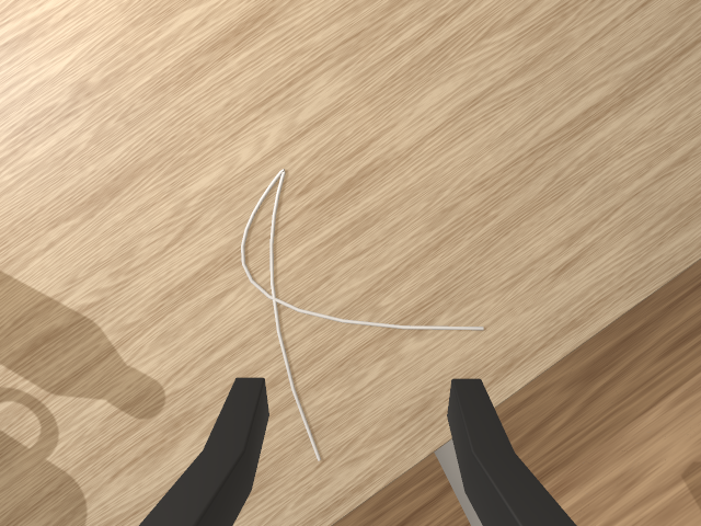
Taking depth into account, the spot at (536, 442) and the spot at (584, 89) are 537 mm apart.
Taking depth into account, the spot at (68, 308) and the spot at (502, 351) are 361 mm apart.
Taking depth into account, the spot at (461, 512) and the spot at (278, 219) are 549 mm apart.
The spot at (68, 308) is at a depth of 355 mm.
